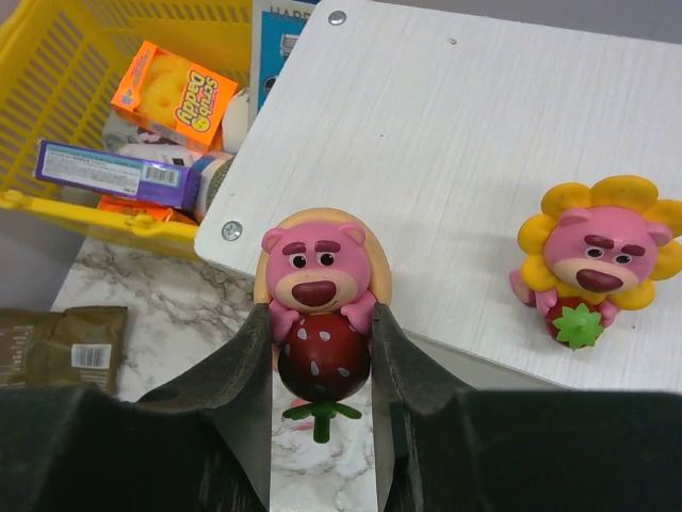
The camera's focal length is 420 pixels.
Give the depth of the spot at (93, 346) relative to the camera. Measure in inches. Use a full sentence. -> The depth of the spot at (93, 346) is 22.4 in.
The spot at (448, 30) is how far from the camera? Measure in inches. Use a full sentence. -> The spot at (448, 30) appears at a camera distance of 10.1 in.
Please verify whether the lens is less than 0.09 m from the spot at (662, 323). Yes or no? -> no
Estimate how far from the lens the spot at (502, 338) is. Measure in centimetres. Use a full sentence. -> The camera is separated from the spot at (502, 338) by 19.0 cm.
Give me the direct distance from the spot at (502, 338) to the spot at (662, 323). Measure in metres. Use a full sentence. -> The spot at (662, 323) lies at a distance from the spot at (502, 338) of about 0.068 m.
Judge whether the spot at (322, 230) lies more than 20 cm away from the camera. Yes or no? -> no
